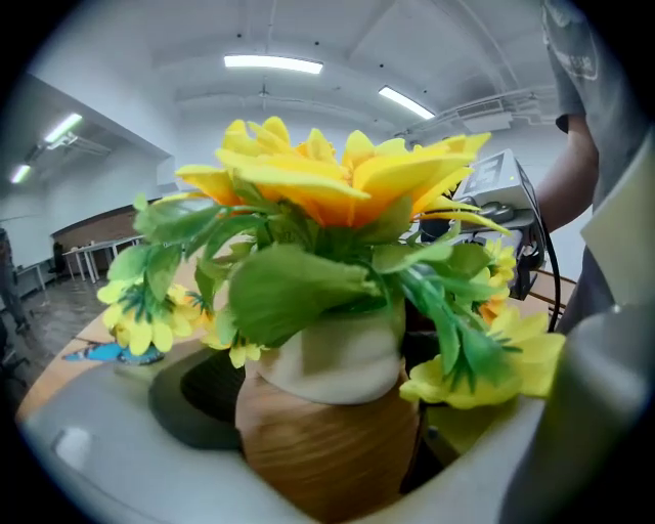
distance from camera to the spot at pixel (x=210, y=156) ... 2118mm
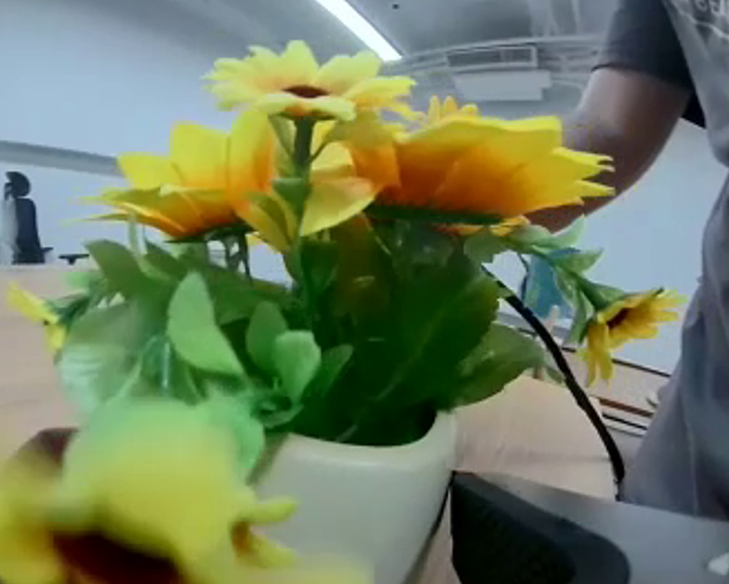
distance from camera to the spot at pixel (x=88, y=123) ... 2043mm
